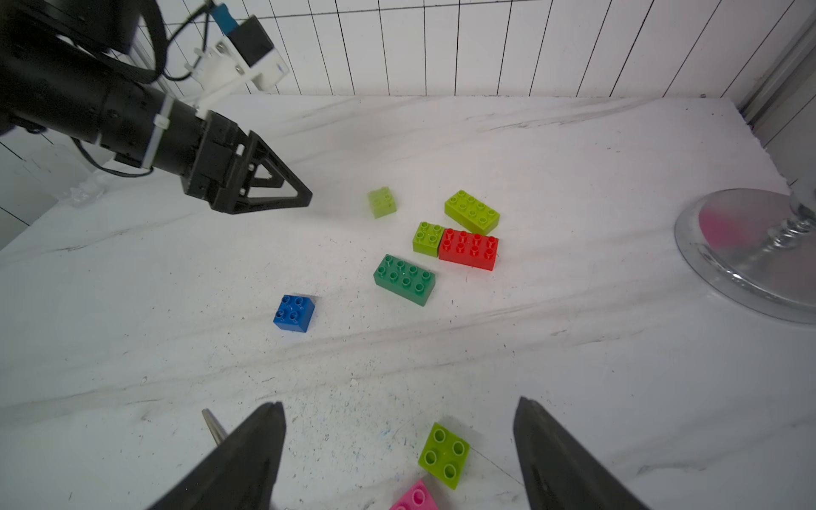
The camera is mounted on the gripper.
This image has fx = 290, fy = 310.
**Question:** Sideways move to line up with the dark green two-by-four brick @ <400, 277>, please.
**Answer:** 0.2 cm to the right

**Question:** Need to know: does aligning with the lime brick @ <466, 209> require a leftward move of the jaws?
**Answer:** No

**Question:** How much space is there between your fingertips and the blue brick @ <296, 309>?
**Answer:** 24.6 cm

**Question:** The dark green two-by-four brick @ <400, 277> — how far ahead of the fingertips along the approach axis?
**Answer:** 21.4 cm

